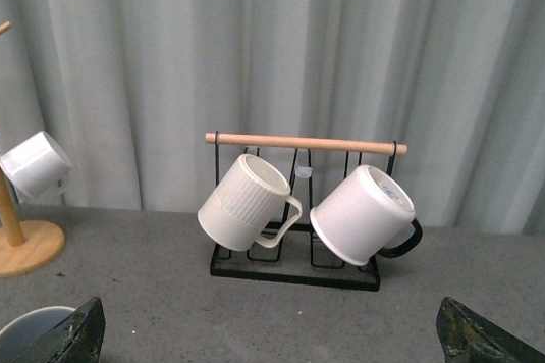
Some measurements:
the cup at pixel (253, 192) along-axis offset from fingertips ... 13.3in
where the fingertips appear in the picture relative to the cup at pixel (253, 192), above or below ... below
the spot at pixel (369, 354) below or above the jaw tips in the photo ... below
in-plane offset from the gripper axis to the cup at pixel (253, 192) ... 0.7in right, 5.4in down
